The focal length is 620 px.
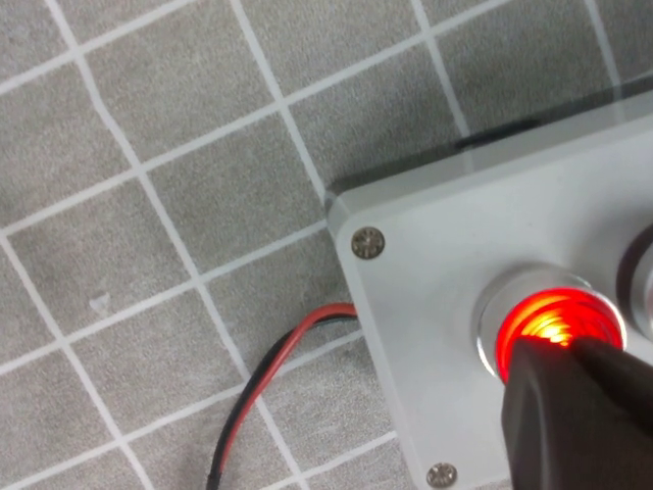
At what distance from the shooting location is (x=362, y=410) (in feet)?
0.683

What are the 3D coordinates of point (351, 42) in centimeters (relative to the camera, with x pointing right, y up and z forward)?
(0.9, 6.2, 18.2)

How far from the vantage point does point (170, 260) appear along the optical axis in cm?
19.5

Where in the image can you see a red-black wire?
(265, 378)

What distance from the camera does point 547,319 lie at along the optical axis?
0.117 meters

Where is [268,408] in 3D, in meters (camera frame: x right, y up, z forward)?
(-0.017, -0.052, 0.207)

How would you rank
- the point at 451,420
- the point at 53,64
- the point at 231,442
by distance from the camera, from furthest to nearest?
the point at 231,442 > the point at 53,64 > the point at 451,420

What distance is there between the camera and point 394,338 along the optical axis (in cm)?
13.3

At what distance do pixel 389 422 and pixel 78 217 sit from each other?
0.121m

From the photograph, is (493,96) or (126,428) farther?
(126,428)

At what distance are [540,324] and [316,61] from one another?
10.5 centimetres

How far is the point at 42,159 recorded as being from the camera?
0.614 feet

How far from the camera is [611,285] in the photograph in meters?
0.129

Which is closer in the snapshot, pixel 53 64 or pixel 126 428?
pixel 53 64

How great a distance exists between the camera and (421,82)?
0.185 metres

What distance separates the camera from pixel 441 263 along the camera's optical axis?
12.9 cm

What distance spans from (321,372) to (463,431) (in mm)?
73

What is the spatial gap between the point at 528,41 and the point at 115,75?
0.121 metres
